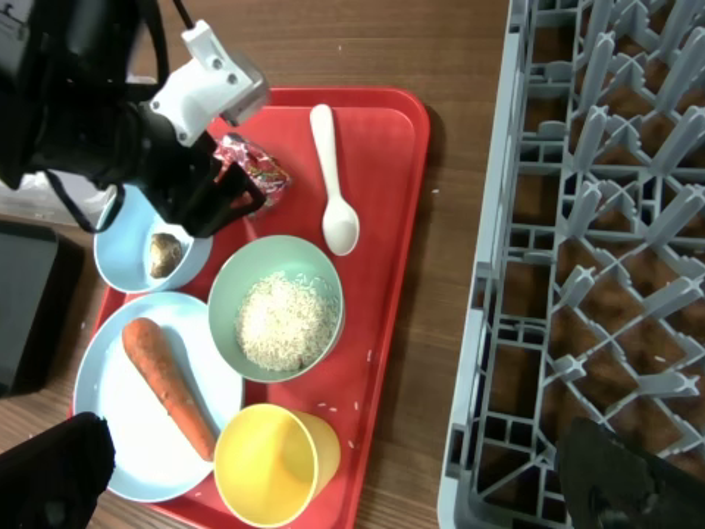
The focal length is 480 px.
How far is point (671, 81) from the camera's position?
33.4 centimetres

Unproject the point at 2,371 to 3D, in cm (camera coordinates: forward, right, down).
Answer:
(50.2, -38.5, 11.7)

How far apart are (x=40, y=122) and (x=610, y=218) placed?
377 millimetres

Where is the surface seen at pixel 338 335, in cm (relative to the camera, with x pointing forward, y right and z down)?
(38.2, -1.2, 5.7)

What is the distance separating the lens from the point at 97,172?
0.292 meters

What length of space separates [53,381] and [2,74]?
35.8 cm

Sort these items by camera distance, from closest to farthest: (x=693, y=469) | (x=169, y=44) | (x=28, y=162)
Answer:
(x=28, y=162)
(x=693, y=469)
(x=169, y=44)

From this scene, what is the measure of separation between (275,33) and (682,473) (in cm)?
54.4

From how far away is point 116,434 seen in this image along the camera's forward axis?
0.439 m

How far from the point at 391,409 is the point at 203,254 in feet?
0.707

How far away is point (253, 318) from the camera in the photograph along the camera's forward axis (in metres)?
0.412

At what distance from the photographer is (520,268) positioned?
1.224ft

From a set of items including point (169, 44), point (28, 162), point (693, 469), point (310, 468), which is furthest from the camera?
point (169, 44)

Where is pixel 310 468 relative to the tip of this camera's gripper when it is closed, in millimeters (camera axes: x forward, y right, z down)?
(278, -29, 125)

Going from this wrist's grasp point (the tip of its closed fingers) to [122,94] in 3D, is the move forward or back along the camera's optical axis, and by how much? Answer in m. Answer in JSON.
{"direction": "forward", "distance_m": 0.194}

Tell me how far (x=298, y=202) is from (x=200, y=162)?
12.4cm

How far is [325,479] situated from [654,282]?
10.67 inches

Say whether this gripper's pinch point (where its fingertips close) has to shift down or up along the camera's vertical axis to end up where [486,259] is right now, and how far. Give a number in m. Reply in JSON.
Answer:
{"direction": "up", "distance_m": 0.038}

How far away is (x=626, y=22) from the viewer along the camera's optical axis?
379mm

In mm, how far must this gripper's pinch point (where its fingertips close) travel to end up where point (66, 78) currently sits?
263

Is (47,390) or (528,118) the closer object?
(528,118)

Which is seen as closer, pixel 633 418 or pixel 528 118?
pixel 633 418

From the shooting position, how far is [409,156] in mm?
427

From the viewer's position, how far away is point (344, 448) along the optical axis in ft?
1.236

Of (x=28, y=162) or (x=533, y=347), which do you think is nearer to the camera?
(x=28, y=162)

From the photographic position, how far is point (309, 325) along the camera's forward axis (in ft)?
1.314

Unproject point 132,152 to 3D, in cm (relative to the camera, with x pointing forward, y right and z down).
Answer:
(30.3, -14.3, -7.3)
